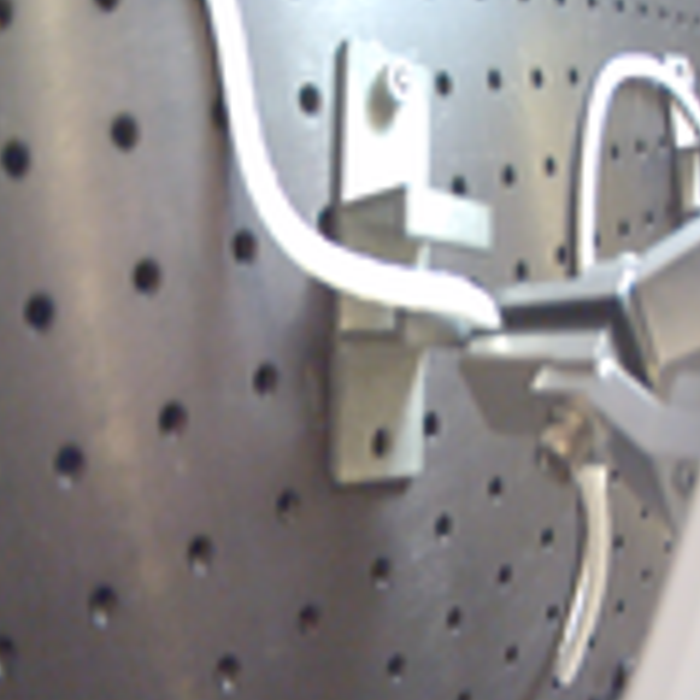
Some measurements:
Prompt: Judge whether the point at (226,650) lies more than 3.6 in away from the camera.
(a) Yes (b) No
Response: a

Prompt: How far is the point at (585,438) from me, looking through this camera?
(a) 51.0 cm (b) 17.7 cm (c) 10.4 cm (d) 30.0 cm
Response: c

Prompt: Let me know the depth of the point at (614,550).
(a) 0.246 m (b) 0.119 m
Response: a

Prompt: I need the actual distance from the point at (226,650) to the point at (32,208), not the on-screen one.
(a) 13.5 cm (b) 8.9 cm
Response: b

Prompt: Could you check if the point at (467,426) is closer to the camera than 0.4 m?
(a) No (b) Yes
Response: b

